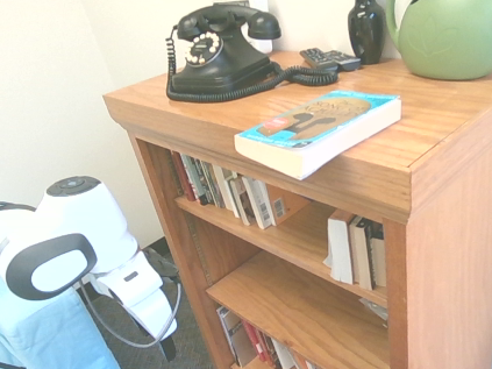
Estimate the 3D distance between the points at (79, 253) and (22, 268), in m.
0.07
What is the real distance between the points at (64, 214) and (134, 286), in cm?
14.0
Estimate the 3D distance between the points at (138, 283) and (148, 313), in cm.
4.7
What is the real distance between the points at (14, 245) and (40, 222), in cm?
4.0
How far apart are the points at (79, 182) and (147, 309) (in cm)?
20.5
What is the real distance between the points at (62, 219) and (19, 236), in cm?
5.7
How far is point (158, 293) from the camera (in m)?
0.68
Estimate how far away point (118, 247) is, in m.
0.66
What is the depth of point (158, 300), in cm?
67.6
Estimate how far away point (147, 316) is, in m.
0.67
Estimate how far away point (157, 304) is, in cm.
67.4
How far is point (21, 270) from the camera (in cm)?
56.9
